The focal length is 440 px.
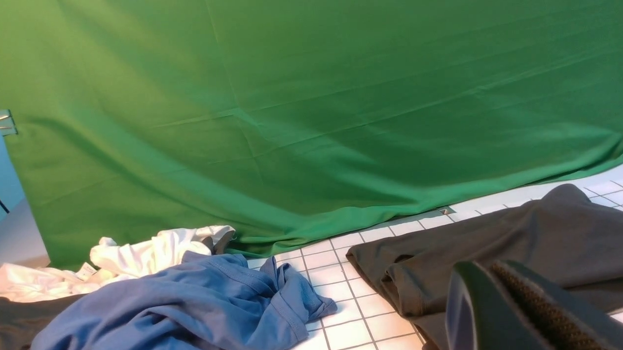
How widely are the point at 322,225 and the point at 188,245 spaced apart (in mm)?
212

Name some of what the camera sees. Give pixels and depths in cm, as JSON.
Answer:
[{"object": "shirt", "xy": [488, 245], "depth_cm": 52.3}, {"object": "blue garment", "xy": [192, 303], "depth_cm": 44.0}]

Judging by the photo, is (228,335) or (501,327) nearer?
(501,327)

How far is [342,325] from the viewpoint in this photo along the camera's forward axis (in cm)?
50.7

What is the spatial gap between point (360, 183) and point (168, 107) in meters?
0.311

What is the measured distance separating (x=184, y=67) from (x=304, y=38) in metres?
0.172

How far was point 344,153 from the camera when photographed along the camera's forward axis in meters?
0.698

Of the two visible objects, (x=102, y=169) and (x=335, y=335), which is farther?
(x=102, y=169)

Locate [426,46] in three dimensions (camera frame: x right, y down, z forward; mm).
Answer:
(173, -194, 674)

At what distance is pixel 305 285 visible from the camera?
1.810 feet

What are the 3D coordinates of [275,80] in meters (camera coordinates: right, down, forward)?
(-0.051, -0.136, 0.645)

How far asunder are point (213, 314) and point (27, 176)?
1.274ft

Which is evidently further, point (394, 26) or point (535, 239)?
point (394, 26)

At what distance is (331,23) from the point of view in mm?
636

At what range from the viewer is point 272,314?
0.499 m

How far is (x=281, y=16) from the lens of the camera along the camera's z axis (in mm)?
618

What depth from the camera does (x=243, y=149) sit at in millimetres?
666

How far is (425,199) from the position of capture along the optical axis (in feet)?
2.433
